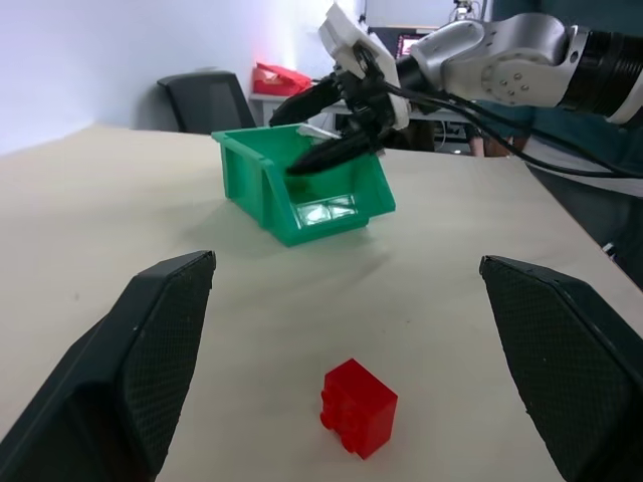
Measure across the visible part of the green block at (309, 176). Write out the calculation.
True span: about 17.6 cm
Edge pixels: (227, 195), (377, 161)
Span in pixels = sqrt((377 - 227)^2 + (195 - 161)^2) = 154 px
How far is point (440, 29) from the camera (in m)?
0.354
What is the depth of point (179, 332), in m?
0.076
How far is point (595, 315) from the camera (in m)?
0.067
